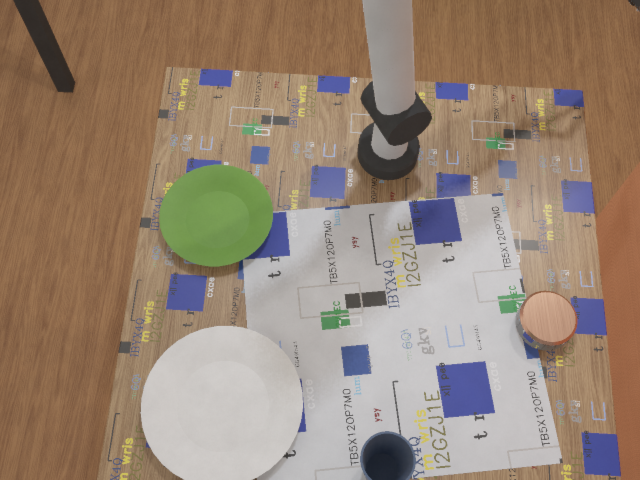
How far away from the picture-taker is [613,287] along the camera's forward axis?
169.2 centimetres

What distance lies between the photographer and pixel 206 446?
109.6 cm

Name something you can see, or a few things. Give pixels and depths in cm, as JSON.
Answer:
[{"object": "plate", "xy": [216, 215], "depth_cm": 124.6}]

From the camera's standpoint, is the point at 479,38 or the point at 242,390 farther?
the point at 479,38

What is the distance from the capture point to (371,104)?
1.163 metres

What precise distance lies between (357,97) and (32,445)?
1275mm

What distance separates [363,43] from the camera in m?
2.531

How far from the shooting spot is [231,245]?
1.224 m

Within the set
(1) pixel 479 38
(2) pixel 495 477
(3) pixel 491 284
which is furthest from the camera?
(1) pixel 479 38

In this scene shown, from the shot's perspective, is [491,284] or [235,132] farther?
[235,132]

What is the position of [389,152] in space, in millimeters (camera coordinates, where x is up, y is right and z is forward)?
(138, 110, 1239)

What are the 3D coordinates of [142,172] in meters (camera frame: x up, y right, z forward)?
(0.200, -0.526, 2.320)

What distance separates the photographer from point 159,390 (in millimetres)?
1118

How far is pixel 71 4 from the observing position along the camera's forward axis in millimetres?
2576

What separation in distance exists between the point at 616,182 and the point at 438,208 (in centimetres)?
128.1

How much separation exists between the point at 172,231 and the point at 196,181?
0.311 ft

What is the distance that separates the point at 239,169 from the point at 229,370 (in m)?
0.326

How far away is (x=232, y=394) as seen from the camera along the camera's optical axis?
3.698 ft
